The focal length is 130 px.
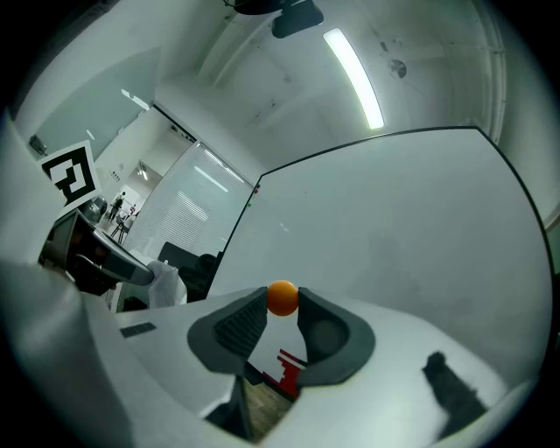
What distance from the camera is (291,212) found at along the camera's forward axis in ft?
1.651

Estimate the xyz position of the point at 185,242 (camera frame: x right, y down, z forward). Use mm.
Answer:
(-1249, 254, 1490)

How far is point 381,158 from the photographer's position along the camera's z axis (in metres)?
0.368

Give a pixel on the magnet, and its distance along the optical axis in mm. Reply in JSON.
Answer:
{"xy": [255, 190], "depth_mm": 829}

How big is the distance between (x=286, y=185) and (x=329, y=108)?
2358 mm

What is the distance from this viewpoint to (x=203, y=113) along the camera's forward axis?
1675 mm

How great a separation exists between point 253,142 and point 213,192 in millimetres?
1503

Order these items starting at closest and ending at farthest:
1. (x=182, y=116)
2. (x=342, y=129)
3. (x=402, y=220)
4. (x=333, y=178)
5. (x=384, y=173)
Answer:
(x=402, y=220) → (x=384, y=173) → (x=333, y=178) → (x=182, y=116) → (x=342, y=129)

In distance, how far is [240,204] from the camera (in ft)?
7.119

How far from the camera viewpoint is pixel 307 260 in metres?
0.355

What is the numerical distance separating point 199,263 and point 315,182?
98.1 cm

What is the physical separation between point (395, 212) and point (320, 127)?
2.679m

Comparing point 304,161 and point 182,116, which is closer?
point 304,161

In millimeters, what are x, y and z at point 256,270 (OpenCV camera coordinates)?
(-86, 169, 451)

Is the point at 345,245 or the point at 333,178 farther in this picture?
the point at 333,178

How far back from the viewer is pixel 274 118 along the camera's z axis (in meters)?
2.173

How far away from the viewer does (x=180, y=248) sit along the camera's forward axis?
1.381 meters

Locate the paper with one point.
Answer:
(164,284)

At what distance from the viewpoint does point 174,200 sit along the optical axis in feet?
4.619
